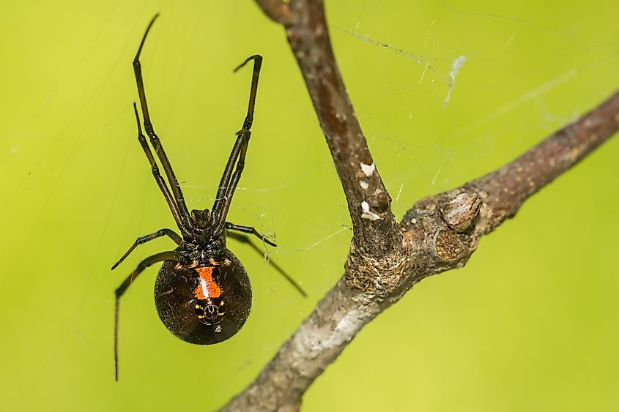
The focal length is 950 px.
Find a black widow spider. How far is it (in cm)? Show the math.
Position in the image: (200, 251)
Opposite edges: (156, 17), (200, 342)
Apparent size = sqrt((200 - 156)^2 + (342 - 17)^2) = 328 px
True size ≈ 2.8 cm
Distance = focal length * true size / apparent size = 950 * 2.8 / 328 = 8.1 cm
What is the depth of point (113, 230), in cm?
9.7
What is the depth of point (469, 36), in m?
0.102
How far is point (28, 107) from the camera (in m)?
0.095
